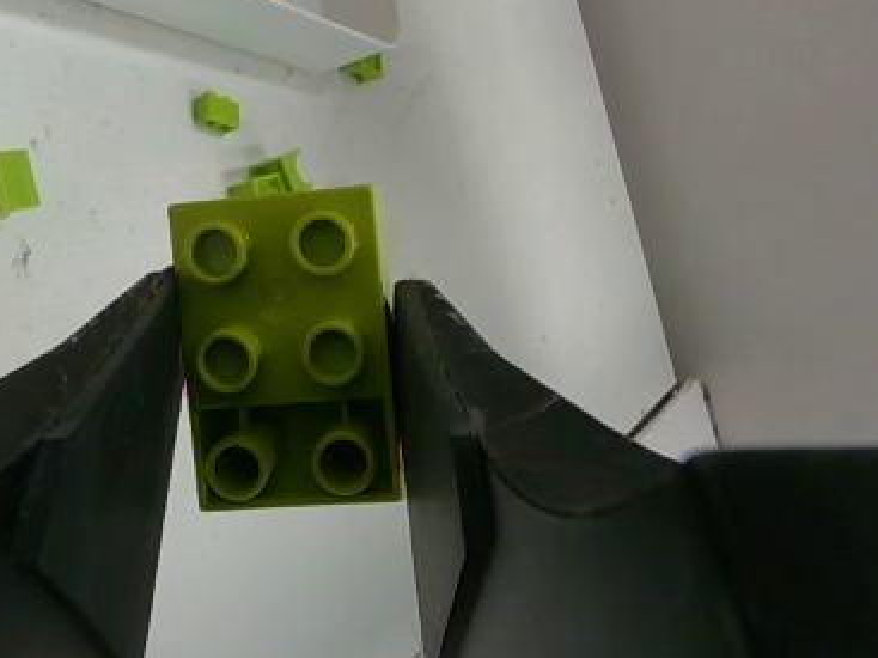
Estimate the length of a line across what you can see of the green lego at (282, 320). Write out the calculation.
True size ≈ 4.6 cm
Edges: (272, 202), (299, 502)
Apparent size = √((299 − 272)² + (502 − 202)²) = 301 px
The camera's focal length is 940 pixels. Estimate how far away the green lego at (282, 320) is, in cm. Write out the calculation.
Depth = focal length × true size / apparent size = 940 × 4.6 / 301 = 14.4 cm
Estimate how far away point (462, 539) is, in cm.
7.7
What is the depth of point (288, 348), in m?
0.141
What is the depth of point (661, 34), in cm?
73.3
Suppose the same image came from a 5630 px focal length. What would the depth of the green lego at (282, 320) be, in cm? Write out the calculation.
Depth = focal length × true size / apparent size = 5630 × 4.6 / 301 = 86.0 cm
